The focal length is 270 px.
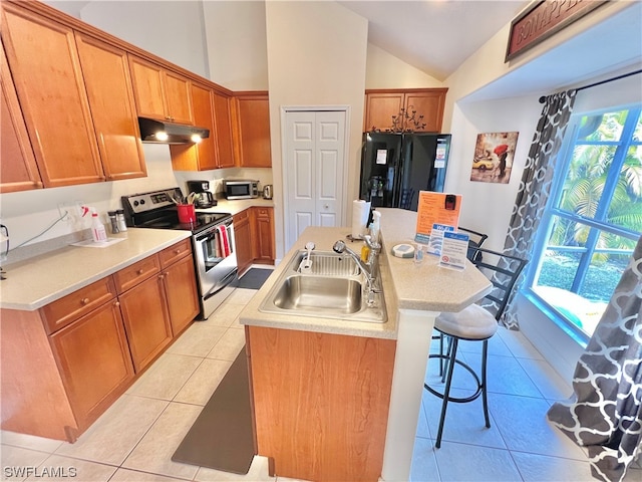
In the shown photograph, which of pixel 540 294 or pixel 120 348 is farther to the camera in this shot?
pixel 540 294

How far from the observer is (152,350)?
2092mm

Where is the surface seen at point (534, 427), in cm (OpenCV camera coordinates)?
(131, 115, 167)

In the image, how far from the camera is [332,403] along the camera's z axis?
121 cm

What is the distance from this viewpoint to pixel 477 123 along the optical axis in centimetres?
305

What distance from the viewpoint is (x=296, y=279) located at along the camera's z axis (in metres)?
1.61

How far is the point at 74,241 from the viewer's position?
80.9 inches

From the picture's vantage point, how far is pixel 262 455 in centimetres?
136

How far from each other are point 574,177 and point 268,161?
11.0 feet

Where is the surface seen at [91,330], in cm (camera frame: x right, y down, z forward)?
(-134, 53, 158)

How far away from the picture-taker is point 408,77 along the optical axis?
12.1ft

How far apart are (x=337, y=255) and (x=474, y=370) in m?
1.46

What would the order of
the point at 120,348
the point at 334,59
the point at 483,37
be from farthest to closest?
the point at 334,59 → the point at 483,37 → the point at 120,348

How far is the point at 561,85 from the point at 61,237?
401cm

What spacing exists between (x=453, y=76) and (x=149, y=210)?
3649 mm

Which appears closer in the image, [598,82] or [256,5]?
[598,82]

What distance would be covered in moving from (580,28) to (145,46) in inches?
147

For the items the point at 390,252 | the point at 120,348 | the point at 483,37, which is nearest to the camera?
the point at 390,252

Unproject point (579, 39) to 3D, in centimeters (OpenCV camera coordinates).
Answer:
(128, -100, 134)

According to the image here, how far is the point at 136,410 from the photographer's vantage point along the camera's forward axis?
5.80 feet

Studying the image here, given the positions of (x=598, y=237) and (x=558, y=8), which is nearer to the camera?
(x=558, y=8)

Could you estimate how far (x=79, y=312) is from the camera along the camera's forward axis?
1504mm

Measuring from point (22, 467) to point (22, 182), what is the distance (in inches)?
60.6
